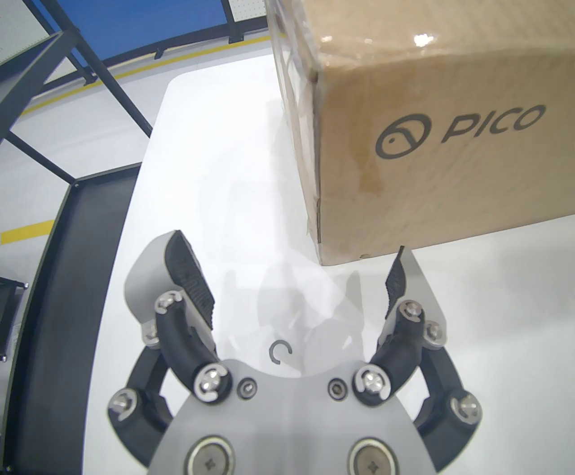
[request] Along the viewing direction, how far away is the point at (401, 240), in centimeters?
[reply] 17 centimeters.
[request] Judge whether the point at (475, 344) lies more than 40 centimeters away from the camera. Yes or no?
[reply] No.
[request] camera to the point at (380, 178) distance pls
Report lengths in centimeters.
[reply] 10 centimeters.
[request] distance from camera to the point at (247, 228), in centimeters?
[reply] 23 centimeters.
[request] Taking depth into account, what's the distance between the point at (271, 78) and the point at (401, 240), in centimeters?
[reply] 33 centimeters.
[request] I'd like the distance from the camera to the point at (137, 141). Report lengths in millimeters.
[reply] 1323 millimeters.
